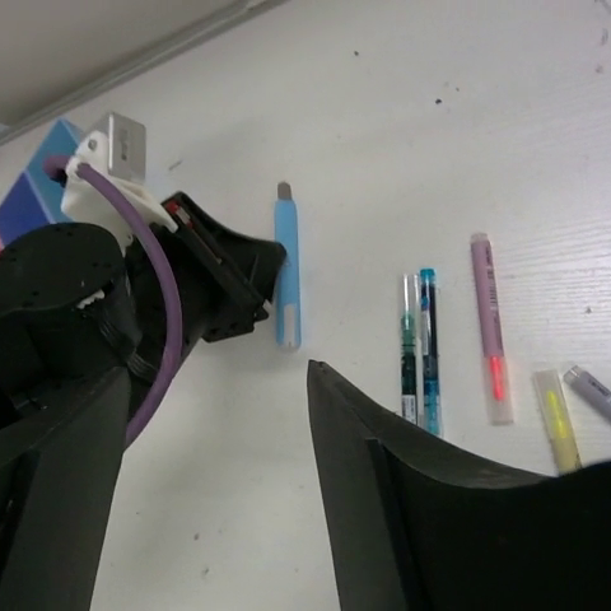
Prompt: Would you need to add to the pink pen at [500, 410]'s x-coordinate to reach the centre's x?
Response: No.

Prompt: Cutting the print down the middle and keeping only the left piece, would you still have most of the pink pen at [500, 410]?
Response: No.

